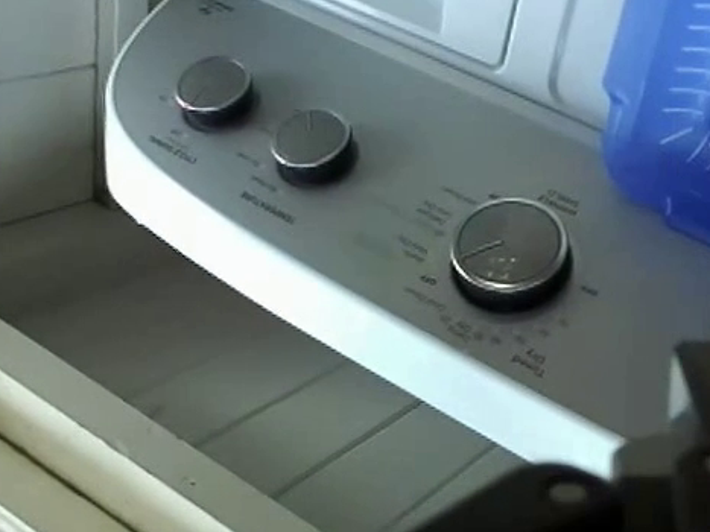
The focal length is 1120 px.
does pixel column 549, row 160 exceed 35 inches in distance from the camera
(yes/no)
no
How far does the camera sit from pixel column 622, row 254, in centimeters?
62.3 centimeters
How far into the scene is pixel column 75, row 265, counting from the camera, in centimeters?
108.7 centimeters
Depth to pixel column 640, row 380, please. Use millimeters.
573 millimeters
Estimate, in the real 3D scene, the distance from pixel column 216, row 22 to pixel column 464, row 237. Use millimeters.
276 millimeters
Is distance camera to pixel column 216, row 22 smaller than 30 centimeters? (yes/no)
no
